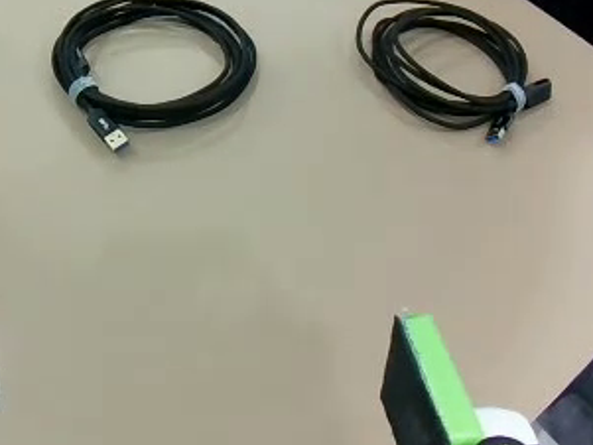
lens-to-pixel (489, 125) distance (cm) = 52.2
lens-to-pixel (546, 321) distance (cm) = 42.1
lens-to-pixel (225, 67) distance (cm) = 51.7
lens-to-pixel (465, 34) distance (cm) = 59.0
lens-to-pixel (75, 280) distance (cm) = 39.6
